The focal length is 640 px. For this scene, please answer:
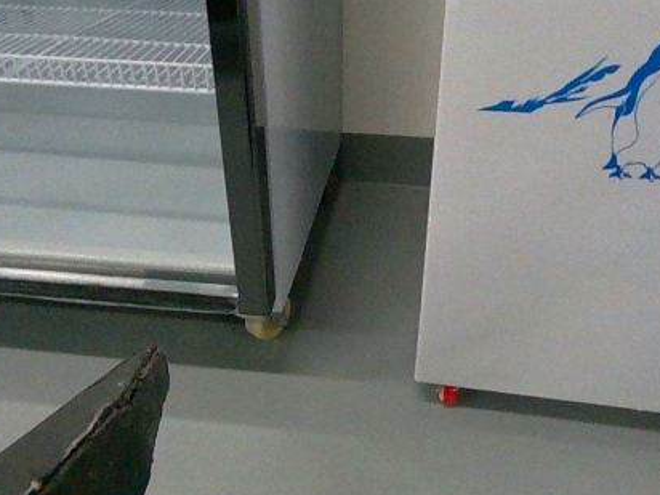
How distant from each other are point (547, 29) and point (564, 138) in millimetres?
90

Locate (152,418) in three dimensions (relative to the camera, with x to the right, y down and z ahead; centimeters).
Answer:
(-2.6, 2.5, 9.6)

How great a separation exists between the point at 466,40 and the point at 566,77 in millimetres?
83

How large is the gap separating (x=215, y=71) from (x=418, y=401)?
19.10 inches

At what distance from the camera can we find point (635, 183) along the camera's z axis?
51.8 centimetres

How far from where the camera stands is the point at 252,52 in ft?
1.869

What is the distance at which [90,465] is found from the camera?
0.258ft

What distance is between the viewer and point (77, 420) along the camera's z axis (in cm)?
8.1

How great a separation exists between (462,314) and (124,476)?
0.568 meters

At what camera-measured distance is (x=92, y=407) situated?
3.27 inches

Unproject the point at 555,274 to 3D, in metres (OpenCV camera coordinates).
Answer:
(0.207, 0.025, 0.579)

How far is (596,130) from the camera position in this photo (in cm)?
50.6

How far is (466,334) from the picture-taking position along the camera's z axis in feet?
2.086

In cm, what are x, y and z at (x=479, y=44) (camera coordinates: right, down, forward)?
(11.8, -16.1, 49.6)

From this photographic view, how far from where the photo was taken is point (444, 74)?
0.516 meters

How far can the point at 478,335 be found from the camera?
0.632 meters

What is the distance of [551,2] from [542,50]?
0.036 m
